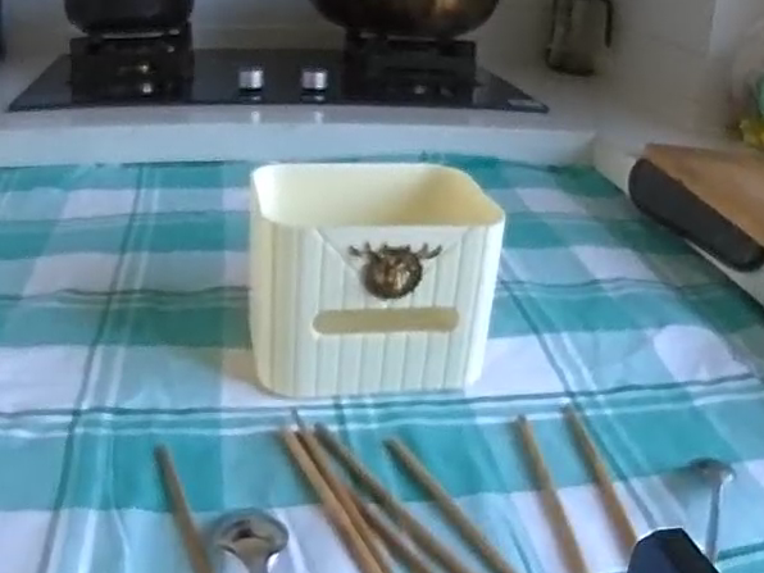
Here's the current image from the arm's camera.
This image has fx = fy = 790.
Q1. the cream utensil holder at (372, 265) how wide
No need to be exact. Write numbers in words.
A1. Sixteen centimetres

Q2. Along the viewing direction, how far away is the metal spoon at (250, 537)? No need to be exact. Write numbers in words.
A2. Forty-one centimetres

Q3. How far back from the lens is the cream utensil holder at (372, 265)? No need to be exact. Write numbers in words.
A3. Forty-nine centimetres

